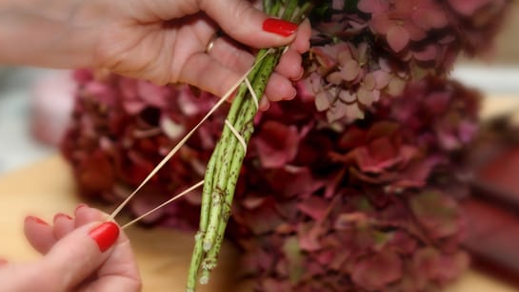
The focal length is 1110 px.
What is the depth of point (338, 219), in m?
0.60
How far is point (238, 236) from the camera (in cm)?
63.4
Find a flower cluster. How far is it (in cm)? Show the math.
Position in the image: (300, 186)
Edges: (69, 135), (463, 226)
Size in pixels = sqrt((463 - 69)^2 + (226 - 135)^2) = 404 px
Actual size ≈ 22.4 cm
Distance = focal length * actual size / size in pixels = 1110 * 22.4 / 404 = 61.5 cm
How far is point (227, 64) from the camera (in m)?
0.58
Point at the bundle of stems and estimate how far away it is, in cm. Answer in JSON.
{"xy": [237, 143], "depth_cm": 52.9}
